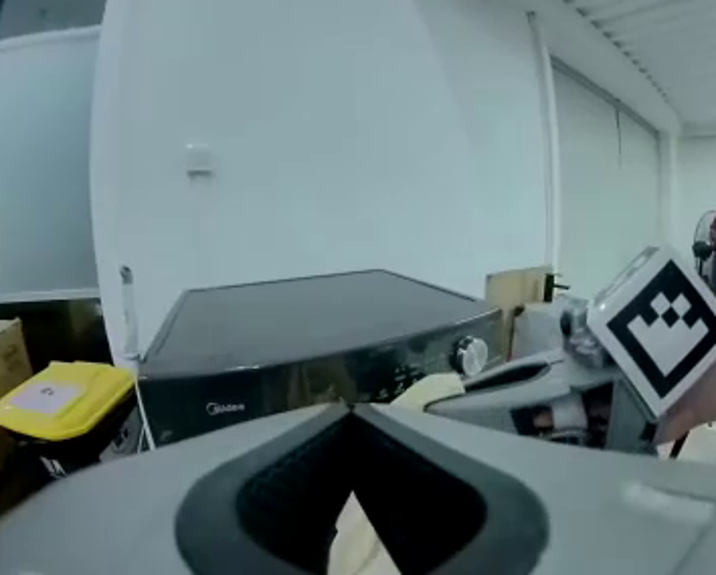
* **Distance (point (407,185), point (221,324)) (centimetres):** 97.8
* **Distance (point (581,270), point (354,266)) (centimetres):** 208.9
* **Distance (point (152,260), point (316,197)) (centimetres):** 60.8
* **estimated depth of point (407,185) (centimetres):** 121.5
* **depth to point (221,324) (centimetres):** 49.2
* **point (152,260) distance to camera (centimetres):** 88.1
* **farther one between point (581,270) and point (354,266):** point (581,270)
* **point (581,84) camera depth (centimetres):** 189.7
